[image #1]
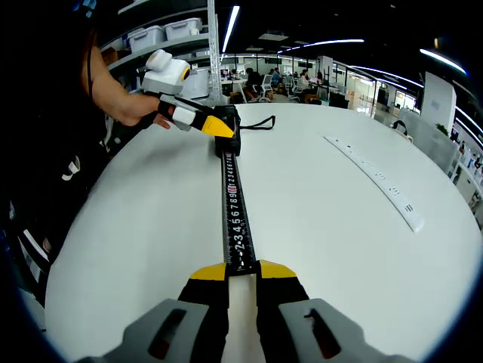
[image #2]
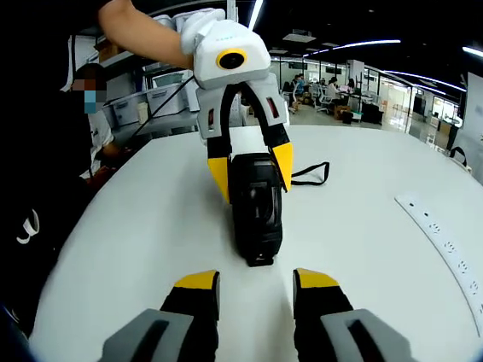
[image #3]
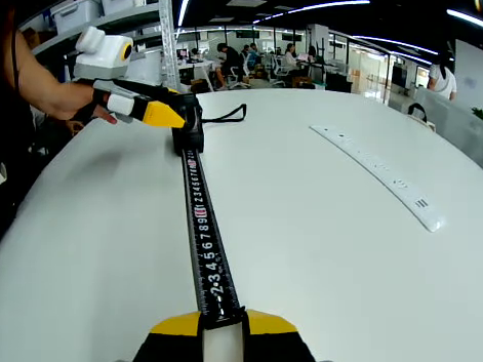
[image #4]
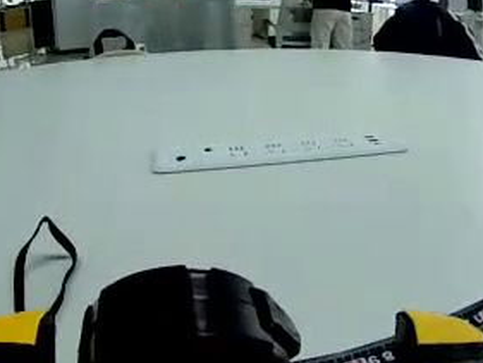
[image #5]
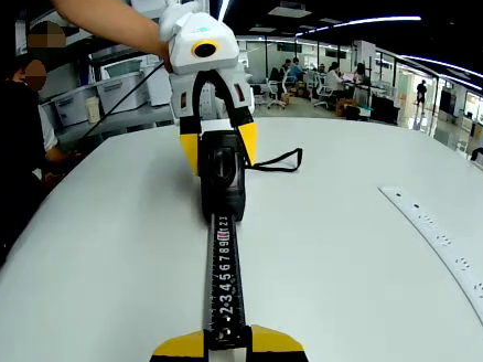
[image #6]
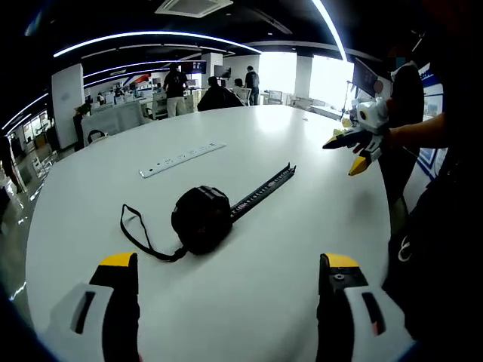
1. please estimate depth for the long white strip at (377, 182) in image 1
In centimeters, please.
21 centimetres
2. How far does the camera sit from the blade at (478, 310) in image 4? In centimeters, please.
19 centimetres
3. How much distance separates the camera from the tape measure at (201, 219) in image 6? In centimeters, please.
19 centimetres
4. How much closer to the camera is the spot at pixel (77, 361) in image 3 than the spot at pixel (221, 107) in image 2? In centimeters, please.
11 centimetres
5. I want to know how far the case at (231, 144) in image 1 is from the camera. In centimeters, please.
26 centimetres
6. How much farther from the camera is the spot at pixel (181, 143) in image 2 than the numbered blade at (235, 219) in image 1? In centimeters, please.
34 centimetres
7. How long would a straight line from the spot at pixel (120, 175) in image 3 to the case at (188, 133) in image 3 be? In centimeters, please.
11 centimetres
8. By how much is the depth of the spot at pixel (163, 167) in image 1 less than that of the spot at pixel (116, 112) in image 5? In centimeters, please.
100 centimetres
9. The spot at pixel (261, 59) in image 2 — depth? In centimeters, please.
14 centimetres
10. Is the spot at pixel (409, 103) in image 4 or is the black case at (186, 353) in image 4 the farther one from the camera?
the spot at pixel (409, 103) in image 4
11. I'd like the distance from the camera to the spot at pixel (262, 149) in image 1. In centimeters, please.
29 centimetres
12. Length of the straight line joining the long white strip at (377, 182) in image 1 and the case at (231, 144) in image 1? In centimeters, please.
27 centimetres
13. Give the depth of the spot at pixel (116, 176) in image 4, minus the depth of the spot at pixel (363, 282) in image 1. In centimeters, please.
24 centimetres
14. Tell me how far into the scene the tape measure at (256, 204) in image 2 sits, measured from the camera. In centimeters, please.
14 centimetres
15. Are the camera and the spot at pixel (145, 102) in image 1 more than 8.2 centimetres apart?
yep
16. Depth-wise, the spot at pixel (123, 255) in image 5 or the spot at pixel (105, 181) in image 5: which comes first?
the spot at pixel (123, 255) in image 5
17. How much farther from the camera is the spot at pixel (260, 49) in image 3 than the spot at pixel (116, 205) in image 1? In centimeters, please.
523 centimetres
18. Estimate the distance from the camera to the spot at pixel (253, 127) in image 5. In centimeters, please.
26 centimetres
